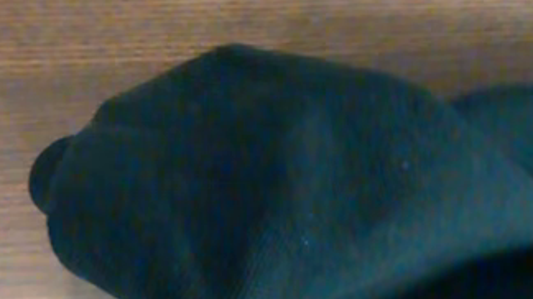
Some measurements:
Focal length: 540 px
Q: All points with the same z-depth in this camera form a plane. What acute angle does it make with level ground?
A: 7°
